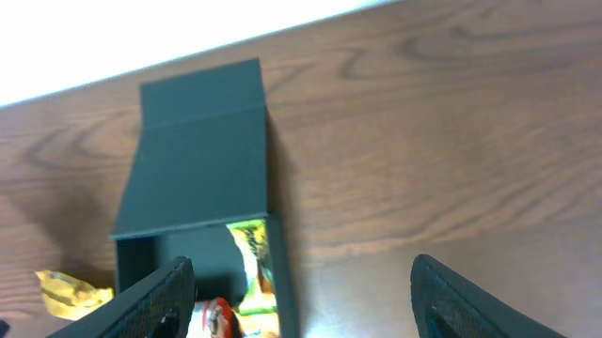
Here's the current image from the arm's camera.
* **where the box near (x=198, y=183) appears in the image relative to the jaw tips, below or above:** above
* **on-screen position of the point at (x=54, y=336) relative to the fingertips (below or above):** below
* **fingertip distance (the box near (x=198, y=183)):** 326 millimeters
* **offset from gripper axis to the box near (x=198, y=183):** 131 millimeters to the left, 111 millimeters down
